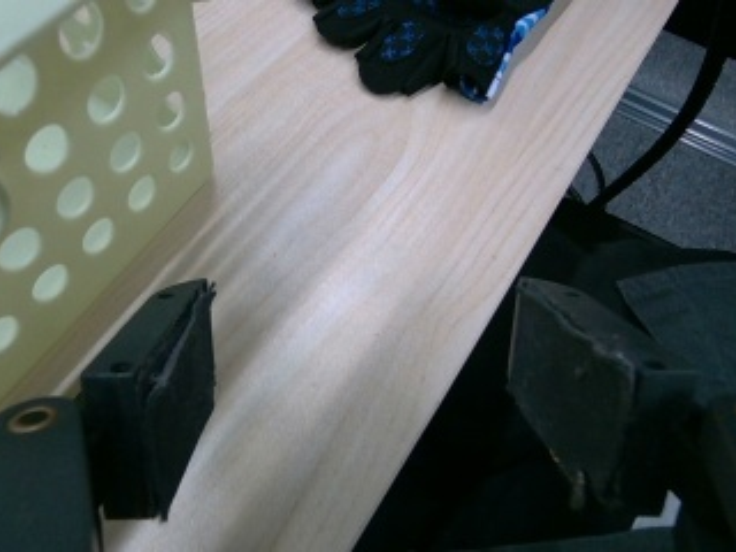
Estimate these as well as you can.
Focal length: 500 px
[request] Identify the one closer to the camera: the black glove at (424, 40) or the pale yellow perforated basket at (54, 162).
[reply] the pale yellow perforated basket
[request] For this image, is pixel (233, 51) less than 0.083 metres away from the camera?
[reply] no
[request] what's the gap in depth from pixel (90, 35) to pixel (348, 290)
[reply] 0.056 metres
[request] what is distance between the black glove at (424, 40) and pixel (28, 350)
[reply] 0.158 metres
